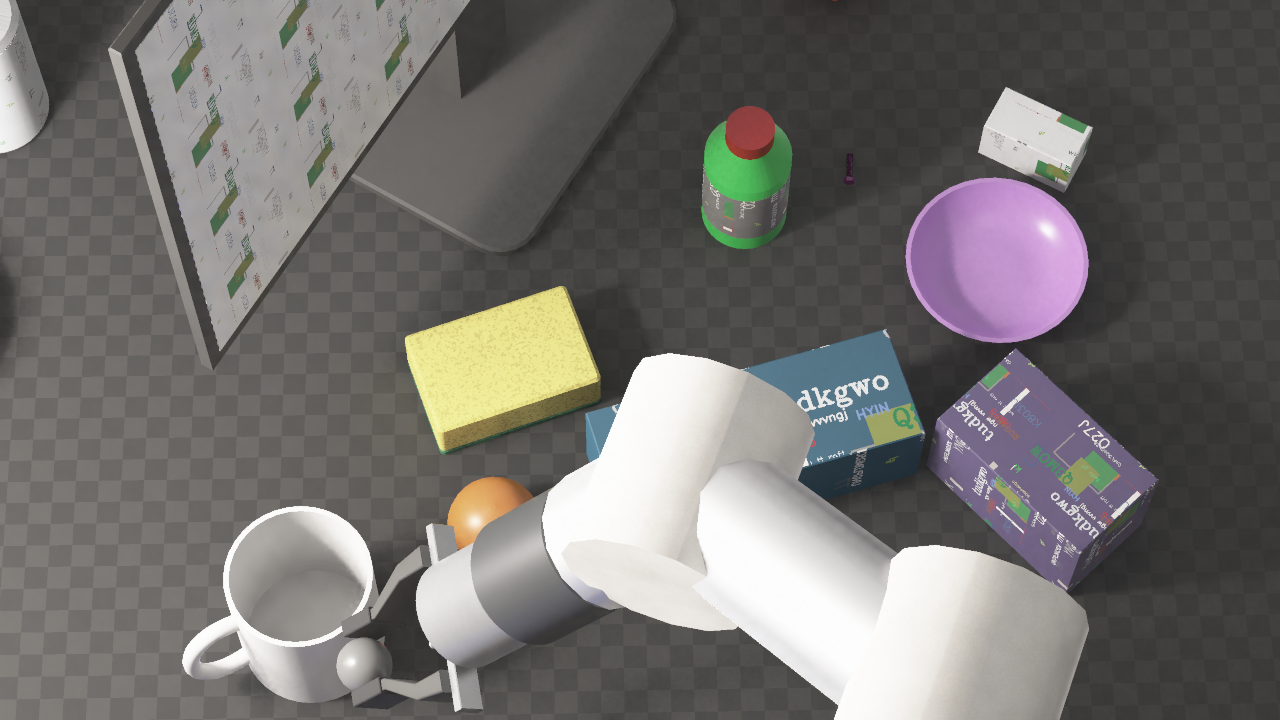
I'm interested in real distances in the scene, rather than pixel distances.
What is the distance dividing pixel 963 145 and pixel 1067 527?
0.303 metres

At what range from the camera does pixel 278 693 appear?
192.9 centimetres

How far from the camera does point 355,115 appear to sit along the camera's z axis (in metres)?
1.880

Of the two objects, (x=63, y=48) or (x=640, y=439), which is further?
(x=63, y=48)

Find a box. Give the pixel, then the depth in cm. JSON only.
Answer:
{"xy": [1035, 139], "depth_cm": 204.2}

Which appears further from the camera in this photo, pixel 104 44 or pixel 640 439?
pixel 104 44

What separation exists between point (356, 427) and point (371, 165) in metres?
0.177

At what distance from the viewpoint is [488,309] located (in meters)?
1.993

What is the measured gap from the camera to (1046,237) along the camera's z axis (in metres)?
2.046

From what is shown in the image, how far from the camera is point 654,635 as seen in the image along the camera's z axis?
1949 millimetres

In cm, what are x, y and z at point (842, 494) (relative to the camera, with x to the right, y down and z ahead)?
(12.4, 8.2, 198.4)

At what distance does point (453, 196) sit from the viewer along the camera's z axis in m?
2.055

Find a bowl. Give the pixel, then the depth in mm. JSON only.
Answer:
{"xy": [997, 260], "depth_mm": 2045}

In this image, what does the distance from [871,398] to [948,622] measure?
49.6 cm

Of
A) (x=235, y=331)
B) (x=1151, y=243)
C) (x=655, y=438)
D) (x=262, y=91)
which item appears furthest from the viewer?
(x=1151, y=243)

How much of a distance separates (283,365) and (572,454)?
0.623ft

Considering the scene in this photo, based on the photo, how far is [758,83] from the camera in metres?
2.100

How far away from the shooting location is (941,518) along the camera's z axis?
1980 millimetres

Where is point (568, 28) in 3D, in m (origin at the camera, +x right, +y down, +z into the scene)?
(-0.046, -0.215, 2.104)
